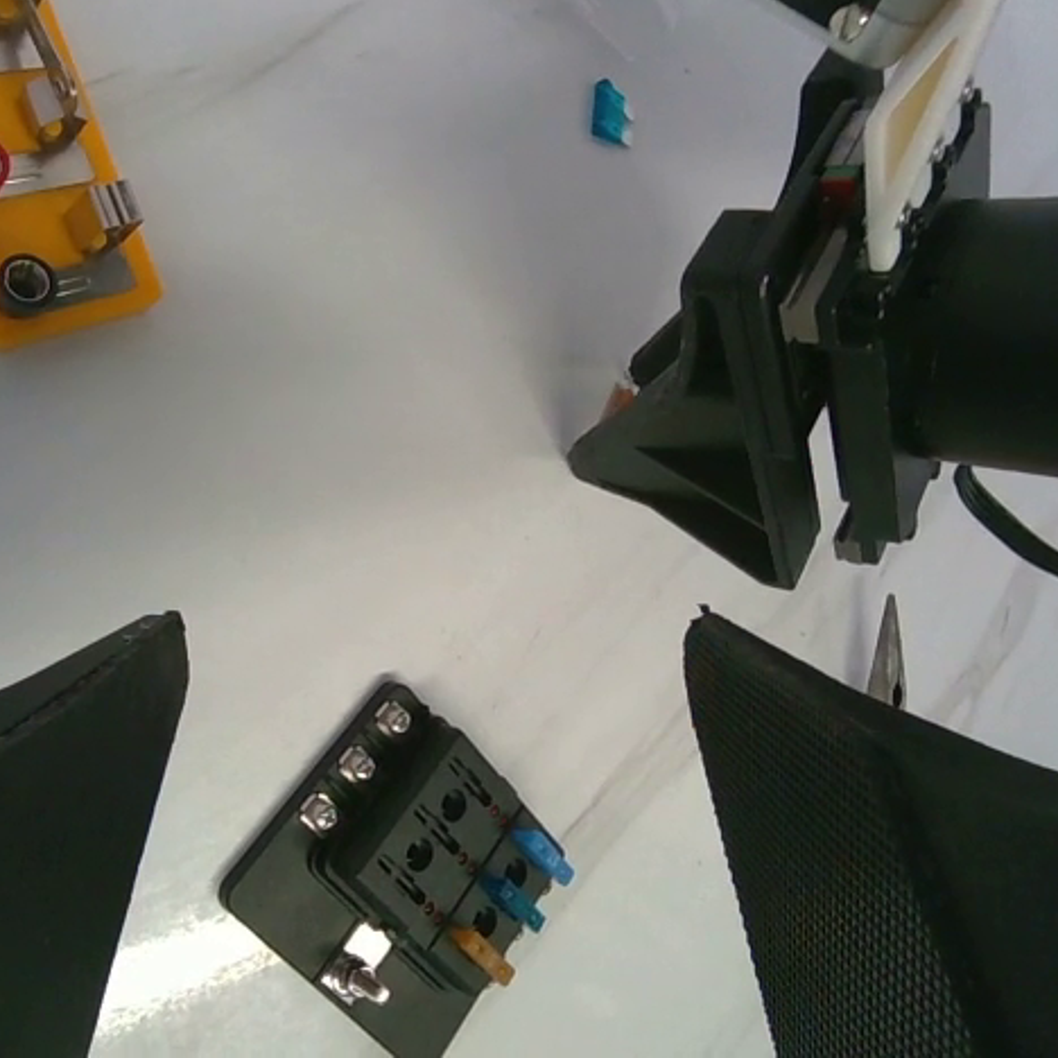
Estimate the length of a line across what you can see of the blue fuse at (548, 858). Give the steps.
Actual size ~ 1.9 cm
Edge pixels: (517, 827), (570, 880)
Apparent size = sqrt((570 - 517)**2 + (880 - 827)**2) = 75 px
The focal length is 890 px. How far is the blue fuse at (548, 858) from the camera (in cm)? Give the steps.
Distance = focal length * actual size / apparent size = 890 * 1.9 / 75 = 22.5 cm
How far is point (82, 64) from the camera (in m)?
0.195
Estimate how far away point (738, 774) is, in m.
0.125
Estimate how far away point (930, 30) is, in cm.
14.5
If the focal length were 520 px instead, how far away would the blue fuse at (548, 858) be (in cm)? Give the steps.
Distance = focal length * actual size / apparent size = 520 * 1.9 / 75 = 13.2 cm
